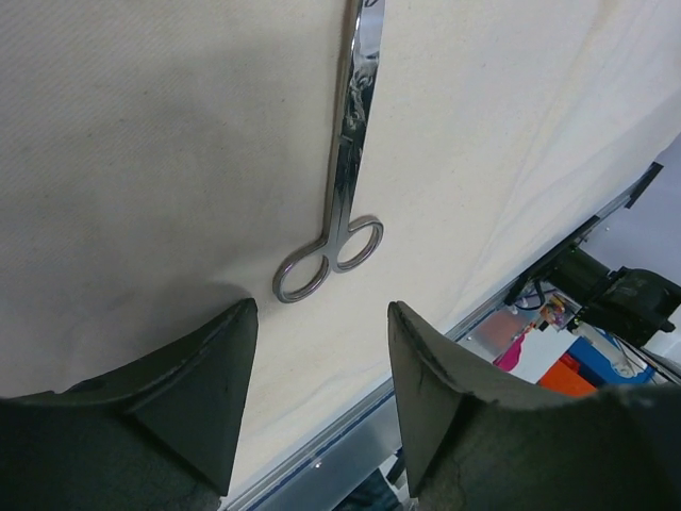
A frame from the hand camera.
For the fingers to line up with the cloth seen at [166, 122], the hand should shift 3.0 cm left.
Horizontally, the scissors is offset from the gripper to the right.
Depth-wise, along the approach, the scissors lies in front of the fingers by 2.6 cm.
